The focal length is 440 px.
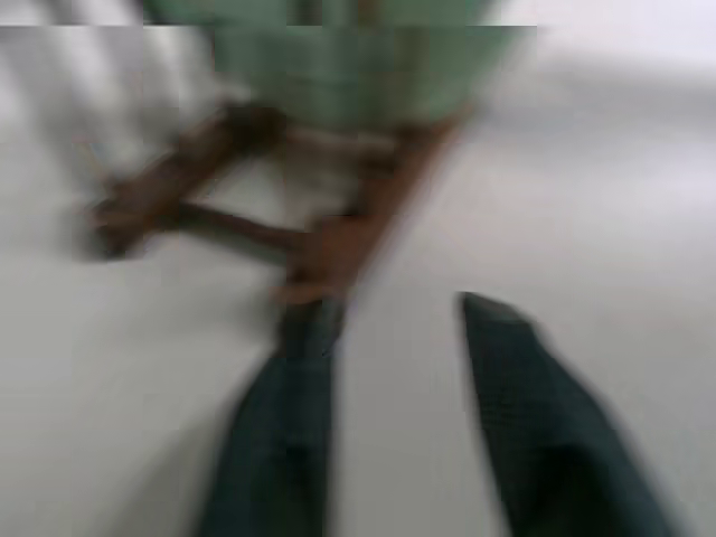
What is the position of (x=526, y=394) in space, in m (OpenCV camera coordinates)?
(0.026, 0.019, 0.068)

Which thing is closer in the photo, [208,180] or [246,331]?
[246,331]

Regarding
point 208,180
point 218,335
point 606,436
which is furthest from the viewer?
point 208,180

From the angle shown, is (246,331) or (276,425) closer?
(276,425)

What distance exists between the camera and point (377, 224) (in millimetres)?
178

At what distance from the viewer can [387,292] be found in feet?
0.564

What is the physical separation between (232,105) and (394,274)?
14.0 centimetres

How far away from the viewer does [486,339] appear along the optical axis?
0.082 meters

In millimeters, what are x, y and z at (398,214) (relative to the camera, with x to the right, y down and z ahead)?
(18, -25, 198)

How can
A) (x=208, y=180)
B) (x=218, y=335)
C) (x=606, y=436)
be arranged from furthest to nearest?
(x=208, y=180) → (x=218, y=335) → (x=606, y=436)

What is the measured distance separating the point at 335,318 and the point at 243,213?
0.131m

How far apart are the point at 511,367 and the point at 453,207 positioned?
0.483 feet

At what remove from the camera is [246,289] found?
0.174 m

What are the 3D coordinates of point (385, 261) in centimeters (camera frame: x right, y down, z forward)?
(1.1, -0.4, 18.5)

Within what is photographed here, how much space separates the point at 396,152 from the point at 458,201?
1.49 inches

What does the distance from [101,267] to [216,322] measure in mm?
61

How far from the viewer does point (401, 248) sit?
191 mm

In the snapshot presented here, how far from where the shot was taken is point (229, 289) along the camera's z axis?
0.570ft

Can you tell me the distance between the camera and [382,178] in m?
0.196

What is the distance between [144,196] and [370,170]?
100mm

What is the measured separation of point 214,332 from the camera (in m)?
0.157

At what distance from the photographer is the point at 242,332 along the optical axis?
157 mm

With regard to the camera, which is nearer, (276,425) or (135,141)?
(276,425)
